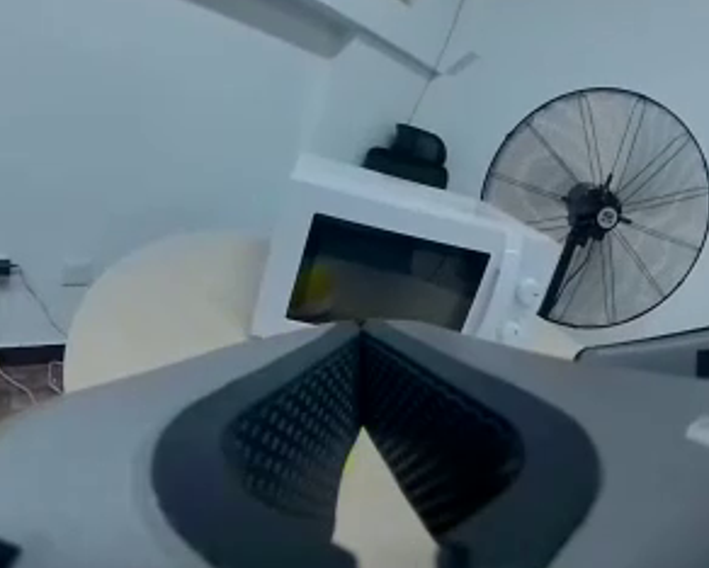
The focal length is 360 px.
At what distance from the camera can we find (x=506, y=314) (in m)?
0.58

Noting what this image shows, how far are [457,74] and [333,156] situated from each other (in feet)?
2.80

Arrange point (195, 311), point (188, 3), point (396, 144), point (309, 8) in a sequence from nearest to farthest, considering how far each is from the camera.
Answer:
point (195, 311) → point (188, 3) → point (309, 8) → point (396, 144)

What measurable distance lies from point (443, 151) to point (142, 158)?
4.585 feet

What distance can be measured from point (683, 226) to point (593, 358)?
1163 mm

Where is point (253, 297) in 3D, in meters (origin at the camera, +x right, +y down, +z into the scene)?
(-0.180, 0.029, 0.668)

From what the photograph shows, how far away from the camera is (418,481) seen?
106 mm

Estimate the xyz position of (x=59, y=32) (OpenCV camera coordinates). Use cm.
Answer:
(-82.9, -60.9, 66.4)

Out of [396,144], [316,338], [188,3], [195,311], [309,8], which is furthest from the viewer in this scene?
[396,144]

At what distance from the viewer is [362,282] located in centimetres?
54.0

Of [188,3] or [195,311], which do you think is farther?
[188,3]

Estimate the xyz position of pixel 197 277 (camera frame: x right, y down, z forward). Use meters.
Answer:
(-0.286, 0.000, 0.661)

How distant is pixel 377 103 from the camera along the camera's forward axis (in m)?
1.54

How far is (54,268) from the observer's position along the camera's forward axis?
1025 millimetres

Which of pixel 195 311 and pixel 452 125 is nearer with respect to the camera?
pixel 195 311

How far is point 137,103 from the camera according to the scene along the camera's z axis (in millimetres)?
934

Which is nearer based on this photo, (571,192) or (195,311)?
(195,311)

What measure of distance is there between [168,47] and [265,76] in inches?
15.60

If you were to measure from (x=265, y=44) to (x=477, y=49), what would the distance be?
1156mm

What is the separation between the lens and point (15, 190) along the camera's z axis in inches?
32.21

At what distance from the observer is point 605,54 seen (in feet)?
4.03

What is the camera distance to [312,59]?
50.71 inches

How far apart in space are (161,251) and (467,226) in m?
0.58
